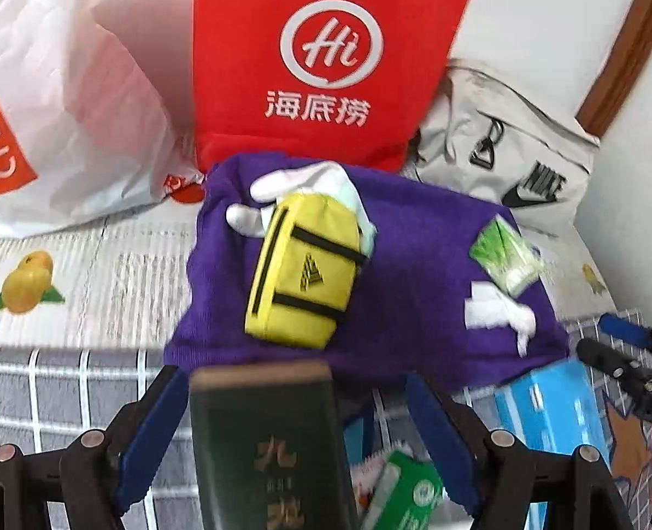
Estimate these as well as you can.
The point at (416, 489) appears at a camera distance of 19 centimetres.
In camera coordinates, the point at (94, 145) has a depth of 19 centimetres.
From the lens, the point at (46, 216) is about 20 centimetres away.
